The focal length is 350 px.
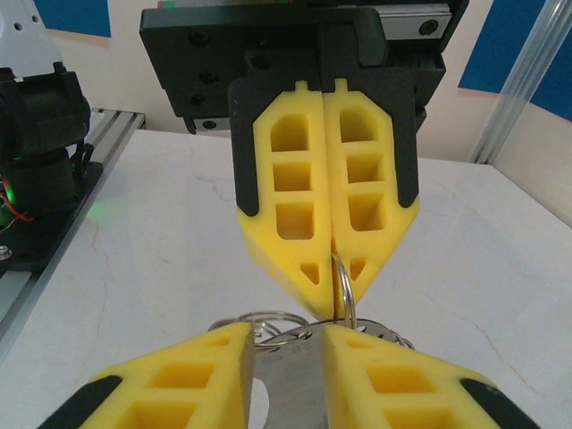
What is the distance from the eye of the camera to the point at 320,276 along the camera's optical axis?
95 millimetres

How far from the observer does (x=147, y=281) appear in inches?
12.96

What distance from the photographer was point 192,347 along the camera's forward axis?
0.247 ft

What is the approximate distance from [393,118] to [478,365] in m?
0.303

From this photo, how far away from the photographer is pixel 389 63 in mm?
128

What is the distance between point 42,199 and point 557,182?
777 mm

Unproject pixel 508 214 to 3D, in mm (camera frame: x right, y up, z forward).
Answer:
(359, -1, 557)

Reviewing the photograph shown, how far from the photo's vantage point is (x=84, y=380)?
0.246 meters

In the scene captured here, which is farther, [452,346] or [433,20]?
[452,346]

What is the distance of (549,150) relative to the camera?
0.636 m

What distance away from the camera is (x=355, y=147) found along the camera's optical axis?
0.097 metres

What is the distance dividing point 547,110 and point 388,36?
71.2 cm

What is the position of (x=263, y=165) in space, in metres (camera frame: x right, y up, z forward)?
(-0.006, 0.013, 0.094)

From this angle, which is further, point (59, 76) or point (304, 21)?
point (59, 76)

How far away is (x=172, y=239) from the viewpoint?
0.382 metres

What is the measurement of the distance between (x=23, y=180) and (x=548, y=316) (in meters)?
0.560

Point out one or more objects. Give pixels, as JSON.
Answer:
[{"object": "ring", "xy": [345, 286]}]

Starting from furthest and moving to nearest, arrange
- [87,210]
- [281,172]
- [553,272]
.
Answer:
[553,272] > [87,210] > [281,172]
